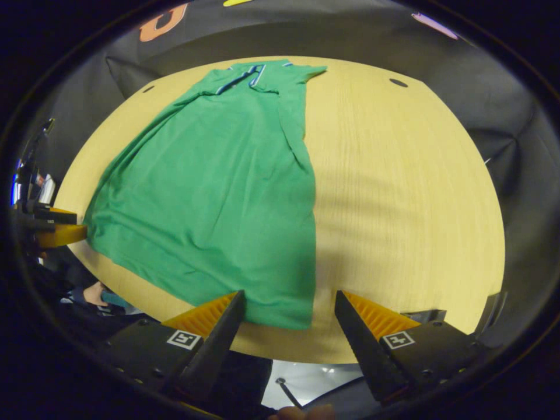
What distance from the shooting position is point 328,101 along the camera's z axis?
0.817ft

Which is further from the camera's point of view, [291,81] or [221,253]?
[291,81]

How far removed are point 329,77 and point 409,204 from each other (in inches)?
13.84

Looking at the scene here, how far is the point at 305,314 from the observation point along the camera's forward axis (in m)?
0.131

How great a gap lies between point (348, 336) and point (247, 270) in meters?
0.101

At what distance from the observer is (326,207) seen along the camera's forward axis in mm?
172

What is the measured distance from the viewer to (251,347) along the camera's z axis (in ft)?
0.402

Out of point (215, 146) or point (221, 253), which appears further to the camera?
point (215, 146)

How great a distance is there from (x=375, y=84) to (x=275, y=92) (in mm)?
241

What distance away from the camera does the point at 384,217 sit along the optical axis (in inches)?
6.40

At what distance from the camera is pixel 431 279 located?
0.130m

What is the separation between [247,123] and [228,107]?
70 millimetres

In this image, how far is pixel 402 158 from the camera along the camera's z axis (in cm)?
19.0

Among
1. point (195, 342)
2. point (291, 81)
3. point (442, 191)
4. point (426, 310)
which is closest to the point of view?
point (195, 342)

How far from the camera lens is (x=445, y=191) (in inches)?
6.57

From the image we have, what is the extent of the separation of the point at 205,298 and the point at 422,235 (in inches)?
8.82

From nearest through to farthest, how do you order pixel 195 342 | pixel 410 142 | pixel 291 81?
pixel 195 342
pixel 410 142
pixel 291 81

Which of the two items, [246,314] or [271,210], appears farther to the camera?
[271,210]

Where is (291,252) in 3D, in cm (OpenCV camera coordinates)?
(0.9, 4.1, 15.4)

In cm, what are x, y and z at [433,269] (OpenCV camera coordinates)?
(15.7, 6.8, 13.4)

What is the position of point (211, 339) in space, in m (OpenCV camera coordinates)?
(-0.037, 0.075, 0.069)

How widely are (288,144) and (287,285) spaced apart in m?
0.168

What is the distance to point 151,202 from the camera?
18.2 centimetres
